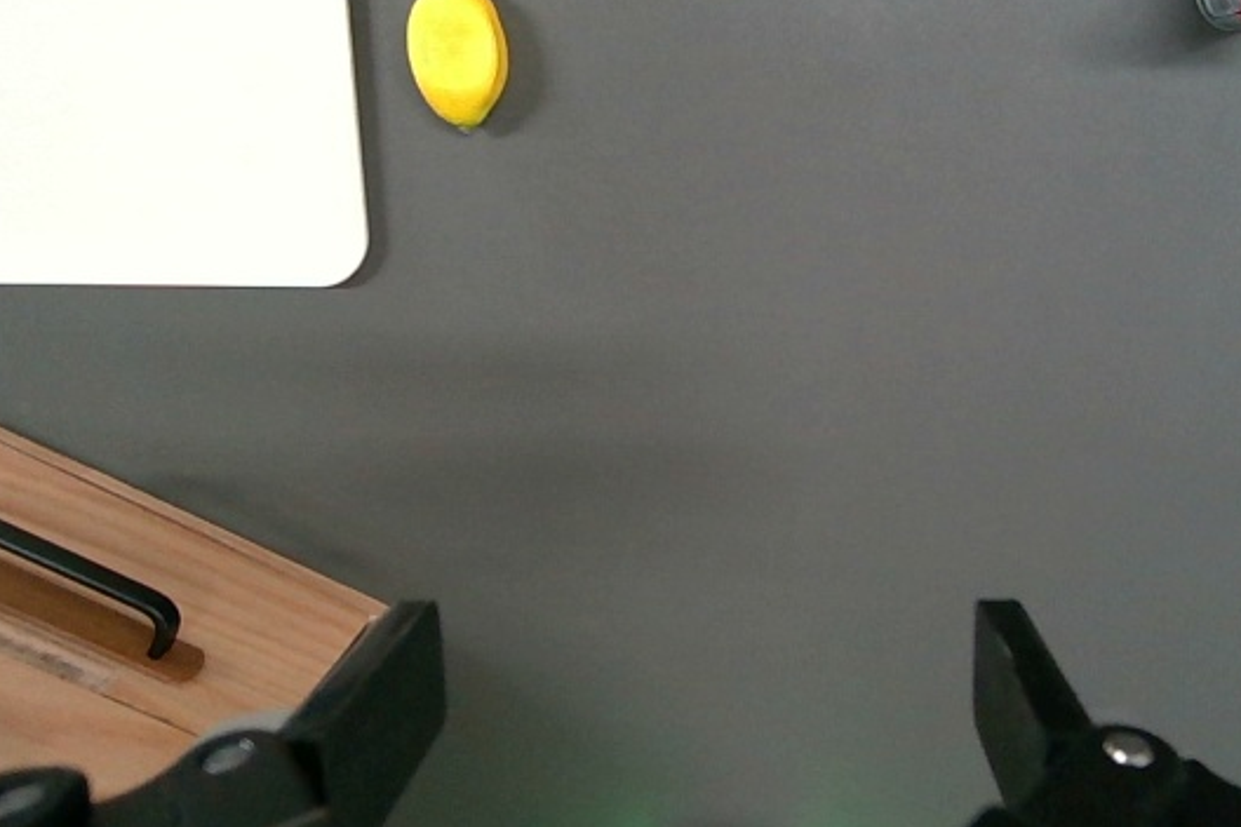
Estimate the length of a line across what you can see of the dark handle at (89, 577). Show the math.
True span ≈ 10.9 cm
Edge pixels: (19, 527), (176, 639)
Span in the image = √((176 − 19)² + (639 − 527)²) = 193 px
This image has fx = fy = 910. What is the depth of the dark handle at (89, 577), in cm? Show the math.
Distance from the camera = focal length × true span / span in the image = 910 × 10.9 / 193 = 51.4 cm
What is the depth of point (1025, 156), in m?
0.590
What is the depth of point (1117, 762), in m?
0.092
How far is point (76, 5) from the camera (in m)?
0.564
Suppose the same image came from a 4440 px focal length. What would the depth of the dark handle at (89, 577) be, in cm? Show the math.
Distance from the camera = focal length × true span / span in the image = 4440 × 10.9 / 193 = 250.8 cm
